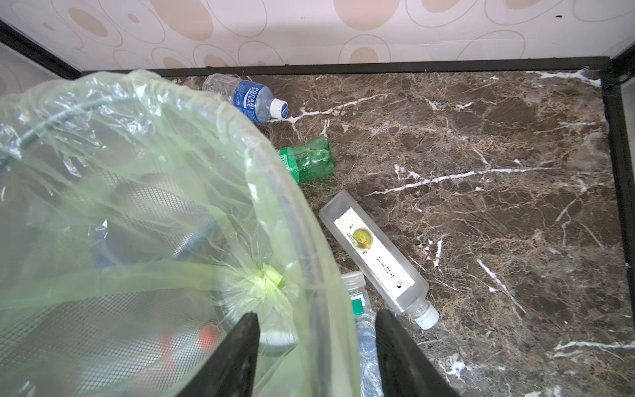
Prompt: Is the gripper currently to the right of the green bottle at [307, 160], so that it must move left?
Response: Yep

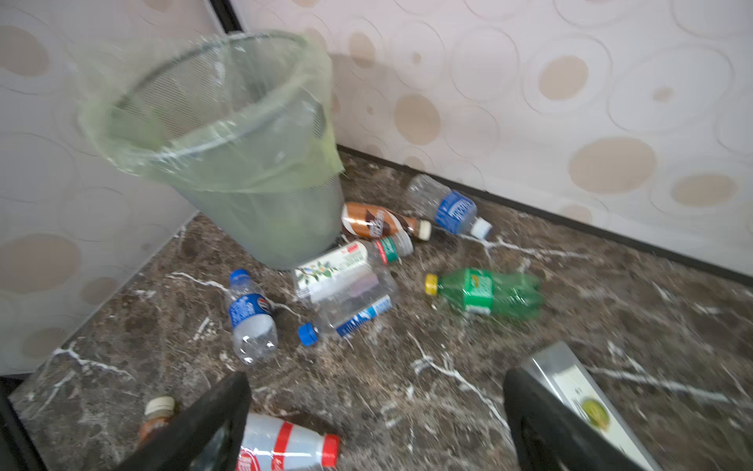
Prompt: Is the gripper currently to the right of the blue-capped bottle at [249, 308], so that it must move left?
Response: Yep

